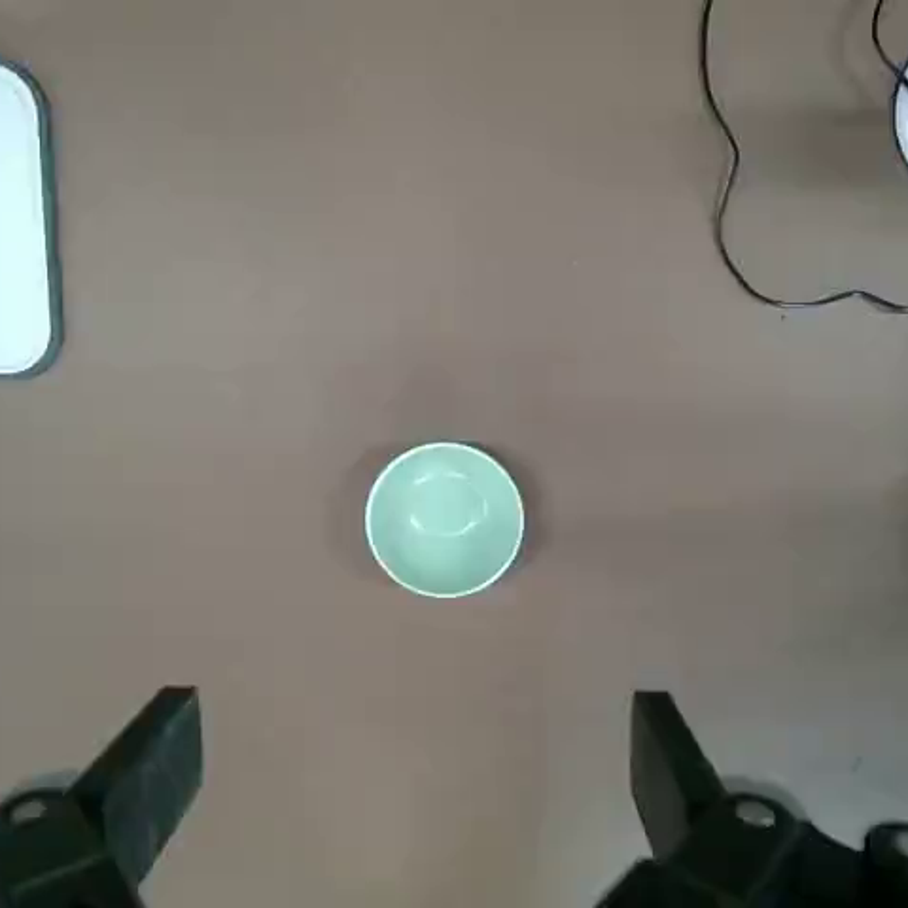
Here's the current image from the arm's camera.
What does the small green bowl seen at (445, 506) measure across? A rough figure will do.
Around 12 cm across.
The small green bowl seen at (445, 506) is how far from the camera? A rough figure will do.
Estimated at 60 cm.
